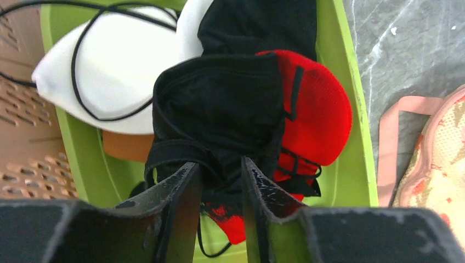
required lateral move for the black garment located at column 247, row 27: right
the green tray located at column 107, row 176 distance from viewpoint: 256 mm
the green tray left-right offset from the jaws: left: 130 mm
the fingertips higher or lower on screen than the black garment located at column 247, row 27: lower
